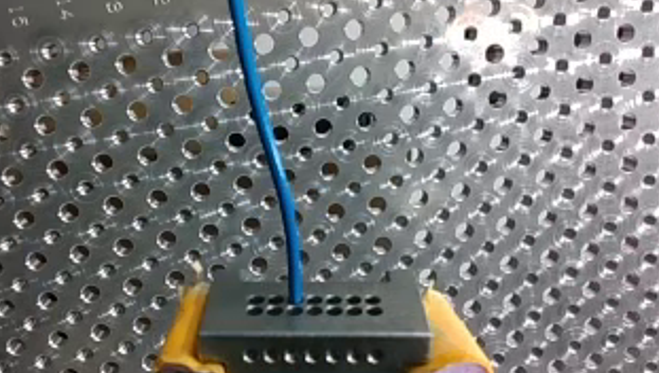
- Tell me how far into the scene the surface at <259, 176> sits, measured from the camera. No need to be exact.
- That's 11 inches.
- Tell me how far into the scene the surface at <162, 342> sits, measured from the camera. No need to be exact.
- That's 12 inches.
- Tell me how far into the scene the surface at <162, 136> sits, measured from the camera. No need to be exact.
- That's 11 inches.
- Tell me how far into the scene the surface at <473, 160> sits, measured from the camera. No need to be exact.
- That's 12 inches.
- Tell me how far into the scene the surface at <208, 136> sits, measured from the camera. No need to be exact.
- That's 11 inches.
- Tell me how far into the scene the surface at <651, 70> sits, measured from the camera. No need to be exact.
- That's 12 inches.
